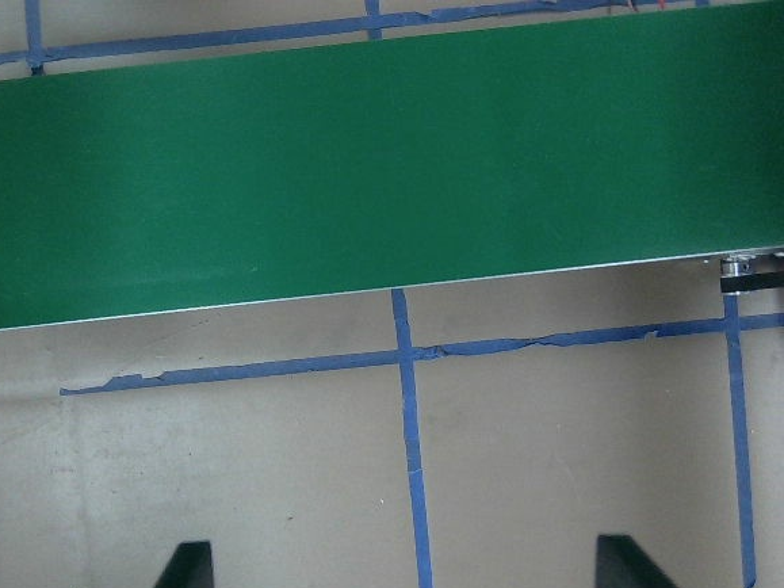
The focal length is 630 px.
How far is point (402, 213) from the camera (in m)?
0.382
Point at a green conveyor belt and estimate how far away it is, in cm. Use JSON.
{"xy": [581, 142], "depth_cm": 38.1}
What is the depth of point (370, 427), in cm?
45.6
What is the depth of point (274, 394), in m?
0.455
